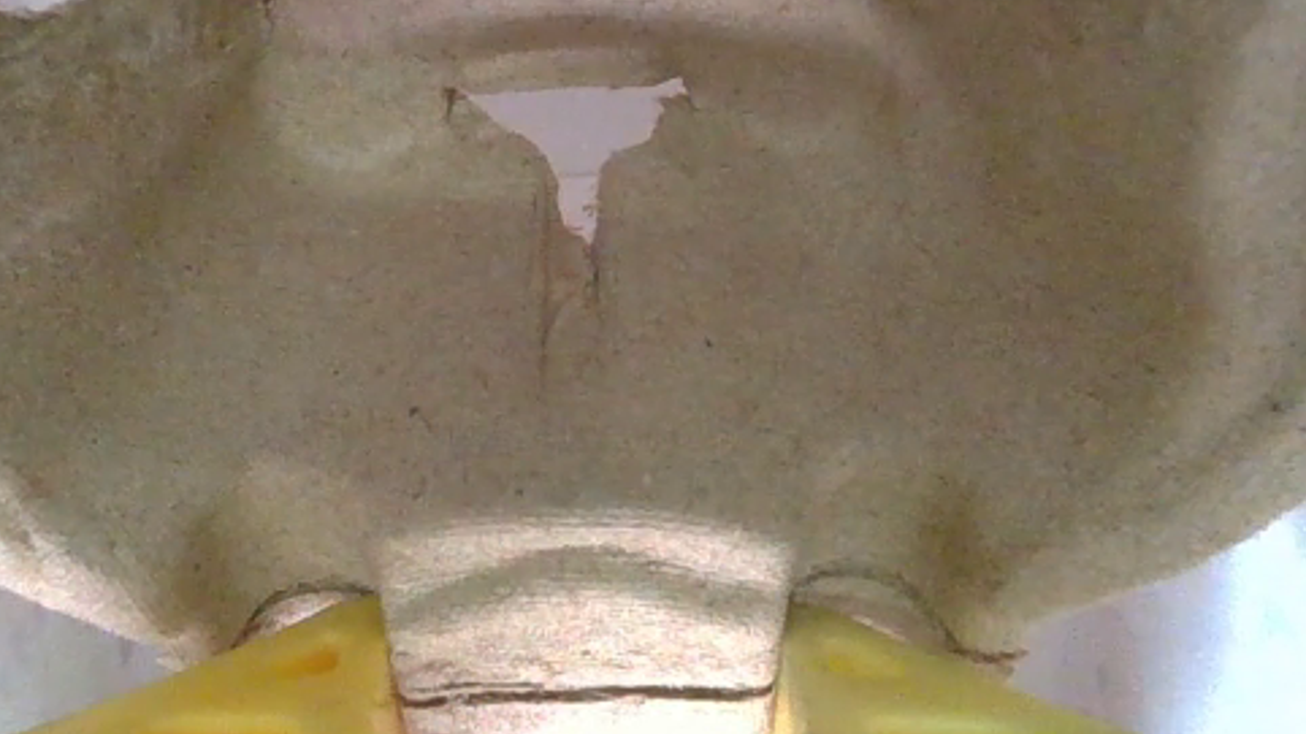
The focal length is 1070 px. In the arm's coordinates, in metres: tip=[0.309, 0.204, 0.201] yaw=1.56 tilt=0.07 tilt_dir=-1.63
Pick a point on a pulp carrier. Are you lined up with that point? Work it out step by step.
Pulp carrier: pixel (581, 310)
Going straight down, the gripper lands at: (589, 662)
Error right in the image ≈ -0.002 m
Error up in the image ≈ 0.028 m
Image right, in the arm's axes = (cos(yaw), sin(yaw)) = (cos(1.56), sin(1.56)) = (0.011, 1.000)
Image up, in the arm's axes = (-sin(yaw), cos(yaw)) = (-1.000, 0.011)
Move = error right × image right + error up × image up = -0.002 × (0.011, 1.000) + 0.028 × (-1.000, 0.011) = (-0.028, -0.002) m
New position = tip + move = (0.309, 0.204) + (-0.028, -0.002) = (0.281, 0.202) m
Length of the move = √((-0.028)² + (-0.002)²) = 0.028 m
Lined up (within 0.02 m)? 0.028 ≥ 0.02, so no
